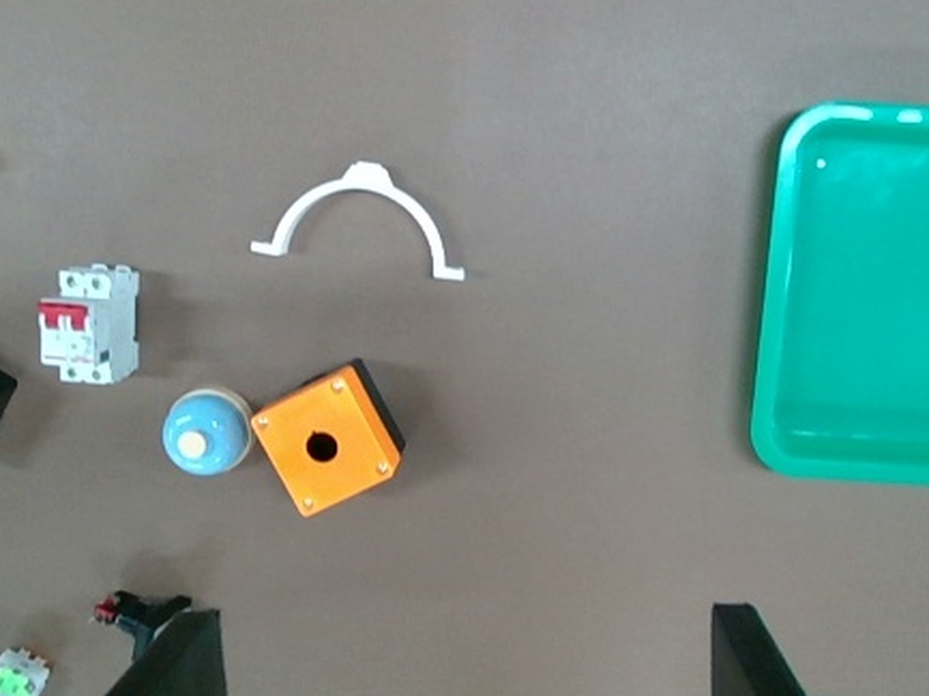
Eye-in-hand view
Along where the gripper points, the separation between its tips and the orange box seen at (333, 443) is 40 cm.
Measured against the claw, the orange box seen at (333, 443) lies left.
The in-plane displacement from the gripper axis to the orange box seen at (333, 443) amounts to 11 cm left and 7 cm down.
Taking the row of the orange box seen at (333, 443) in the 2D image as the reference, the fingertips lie below it.
